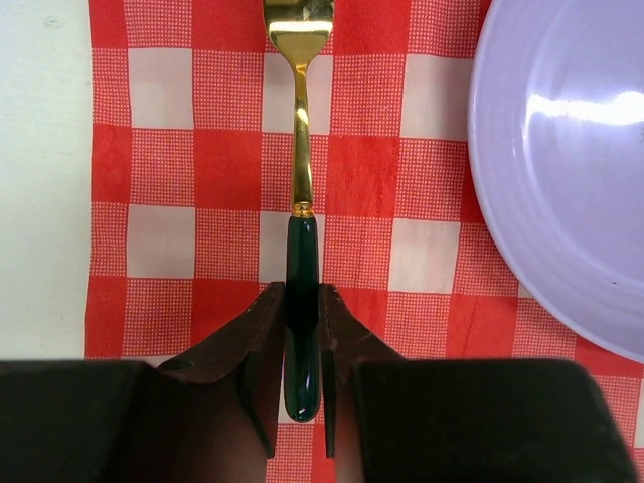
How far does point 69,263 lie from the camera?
0.594ft

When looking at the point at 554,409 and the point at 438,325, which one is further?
the point at 438,325

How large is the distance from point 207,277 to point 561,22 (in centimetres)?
17.5

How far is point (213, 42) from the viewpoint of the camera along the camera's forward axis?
0.159 metres

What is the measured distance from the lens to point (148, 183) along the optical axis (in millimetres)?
168

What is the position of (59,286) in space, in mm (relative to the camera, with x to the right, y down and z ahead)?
(-125, 18, 183)

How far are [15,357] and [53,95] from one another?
0.127 metres

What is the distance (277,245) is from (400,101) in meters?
0.079

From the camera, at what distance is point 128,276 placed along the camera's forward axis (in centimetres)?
16.7

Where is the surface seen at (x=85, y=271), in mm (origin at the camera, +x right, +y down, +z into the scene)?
(-111, 11, 181)

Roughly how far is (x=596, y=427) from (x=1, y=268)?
231mm

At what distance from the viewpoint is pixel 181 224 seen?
17.1 centimetres

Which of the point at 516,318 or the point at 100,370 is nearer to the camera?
the point at 100,370

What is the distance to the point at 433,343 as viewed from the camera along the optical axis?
6.90 inches

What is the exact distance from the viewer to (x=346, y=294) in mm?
174

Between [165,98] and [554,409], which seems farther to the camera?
[165,98]

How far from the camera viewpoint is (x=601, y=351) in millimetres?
173

